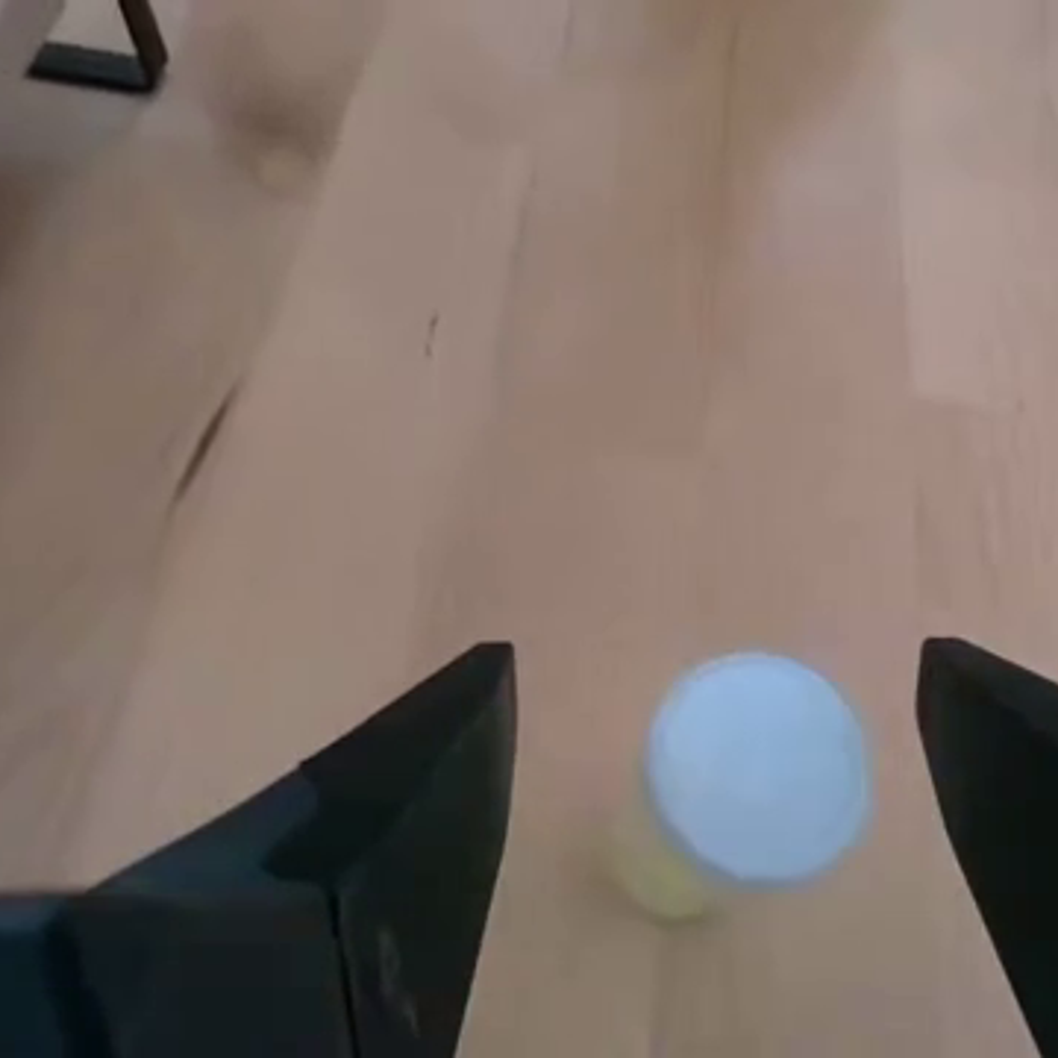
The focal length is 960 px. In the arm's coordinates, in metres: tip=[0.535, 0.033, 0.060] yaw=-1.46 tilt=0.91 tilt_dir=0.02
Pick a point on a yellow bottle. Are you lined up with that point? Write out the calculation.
Yellow bottle: pixel (745, 780)
Going straight down, the gripper lands at: (742, 686)
Gap right in the image ≈ 0.000 m
Gap up in the image ≈ -0.010 m
Image right, in the arm's axes = (cos(yaw), sin(yaw)) = (cos(-1.46), sin(-1.46)) = (0.111, -0.994)
Image up, in the arm's axes = (-sin(yaw), cos(yaw)) = (0.994, 0.111)
Move = gap right × image right + gap up × image up = 0.000 × (0.111, -0.994) + (-0.010) × (0.994, 0.111) = (-0.010, -0.001) m
New position = tip + move = (0.535, 0.033) + (-0.010, -0.001) = (0.525, 0.032) m
Distance to move = √((-0.010)² + (-0.001)²) = 0.010 m
Lined up (within 0.02 m)? 0.010 < 0.02, so yes
